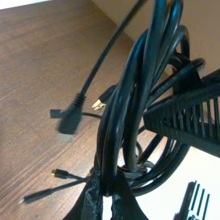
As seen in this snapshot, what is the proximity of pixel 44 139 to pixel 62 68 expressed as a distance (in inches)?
8.63

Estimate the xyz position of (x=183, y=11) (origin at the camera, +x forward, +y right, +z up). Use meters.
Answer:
(0.683, 0.256, 0.341)

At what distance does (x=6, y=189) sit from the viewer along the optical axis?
1.155 feet

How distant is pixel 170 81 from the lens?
0.136 metres

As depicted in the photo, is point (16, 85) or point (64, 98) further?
point (64, 98)

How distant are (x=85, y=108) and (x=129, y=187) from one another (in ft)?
1.507

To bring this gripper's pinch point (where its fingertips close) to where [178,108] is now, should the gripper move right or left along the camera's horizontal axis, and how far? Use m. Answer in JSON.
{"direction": "right", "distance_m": 0.049}

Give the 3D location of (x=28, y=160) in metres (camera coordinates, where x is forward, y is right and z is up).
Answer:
(0.395, -0.162, -0.100)

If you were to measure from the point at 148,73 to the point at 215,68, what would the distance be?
746 millimetres

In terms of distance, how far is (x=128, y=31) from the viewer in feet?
2.704

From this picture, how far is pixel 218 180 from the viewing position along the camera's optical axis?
641 millimetres

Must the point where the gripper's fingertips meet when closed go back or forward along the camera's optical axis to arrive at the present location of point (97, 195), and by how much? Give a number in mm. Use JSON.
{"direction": "back", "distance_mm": 27}

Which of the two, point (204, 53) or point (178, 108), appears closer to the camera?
point (178, 108)

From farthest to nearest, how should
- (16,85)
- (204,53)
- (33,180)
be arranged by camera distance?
1. (204,53)
2. (16,85)
3. (33,180)

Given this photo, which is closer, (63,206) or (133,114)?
(133,114)

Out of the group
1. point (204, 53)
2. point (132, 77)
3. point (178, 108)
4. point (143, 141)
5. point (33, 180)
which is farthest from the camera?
point (204, 53)

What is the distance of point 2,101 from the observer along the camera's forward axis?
429 mm

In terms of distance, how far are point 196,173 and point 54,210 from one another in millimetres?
439

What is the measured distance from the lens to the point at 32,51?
1.770ft

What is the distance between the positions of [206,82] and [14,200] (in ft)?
1.200

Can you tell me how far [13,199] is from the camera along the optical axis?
0.349 meters

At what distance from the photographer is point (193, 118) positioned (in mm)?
138

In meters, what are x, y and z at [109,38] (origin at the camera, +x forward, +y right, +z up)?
(0.749, -0.001, 0.269)

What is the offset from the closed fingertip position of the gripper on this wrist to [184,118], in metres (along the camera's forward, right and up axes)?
(0.049, 0.054, 0.028)

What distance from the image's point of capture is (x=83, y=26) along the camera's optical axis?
2.329 ft

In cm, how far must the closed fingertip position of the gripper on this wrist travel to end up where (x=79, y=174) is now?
35.7

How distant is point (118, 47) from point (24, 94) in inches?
16.29
